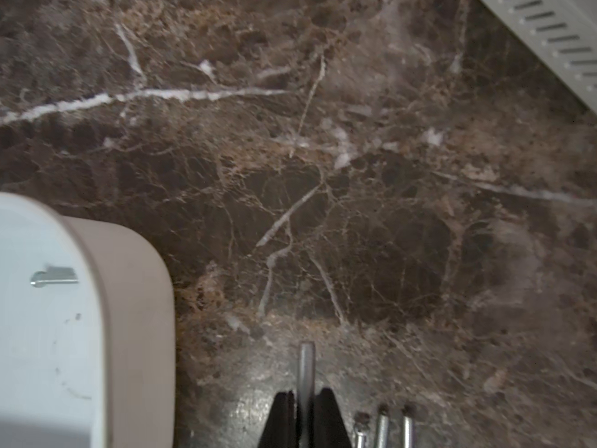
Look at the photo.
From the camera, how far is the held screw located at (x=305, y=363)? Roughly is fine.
It's about 4 in away.
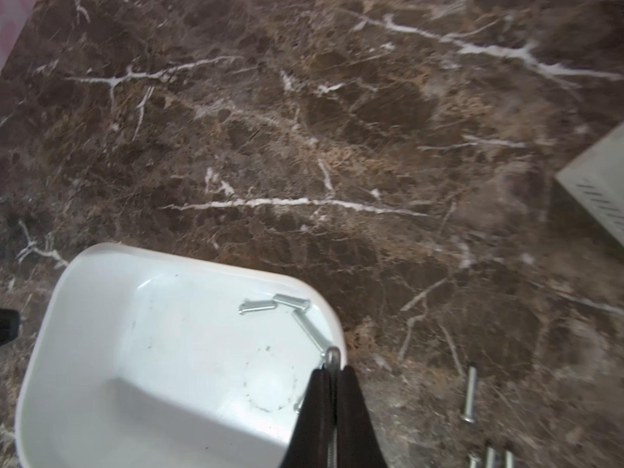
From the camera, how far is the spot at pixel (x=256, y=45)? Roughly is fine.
It's about 12 in away.
